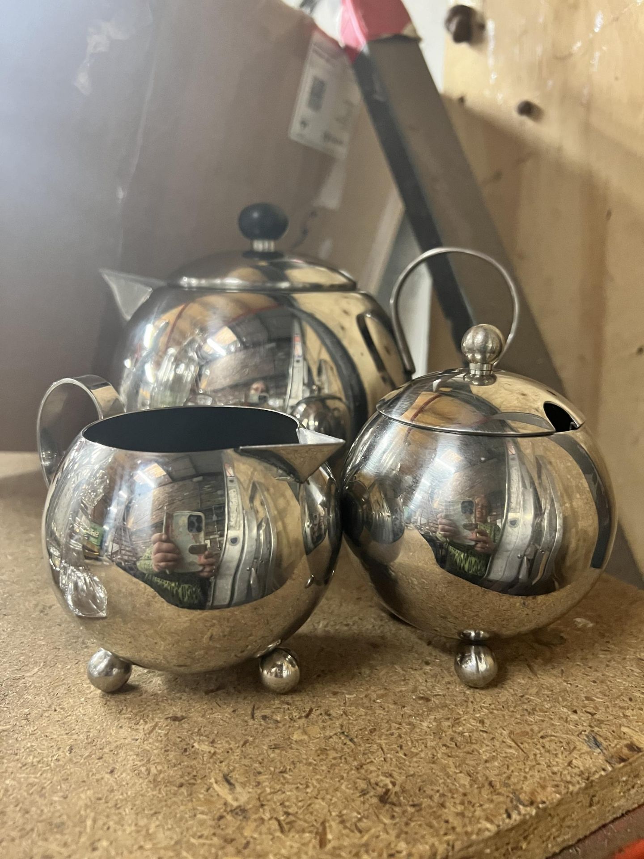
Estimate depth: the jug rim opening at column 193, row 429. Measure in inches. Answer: 13.7 in
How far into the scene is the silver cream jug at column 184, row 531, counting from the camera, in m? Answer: 0.283 m
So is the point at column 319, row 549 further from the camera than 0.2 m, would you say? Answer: Yes
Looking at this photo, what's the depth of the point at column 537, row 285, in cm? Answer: 46.5 cm
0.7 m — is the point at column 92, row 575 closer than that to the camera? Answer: Yes
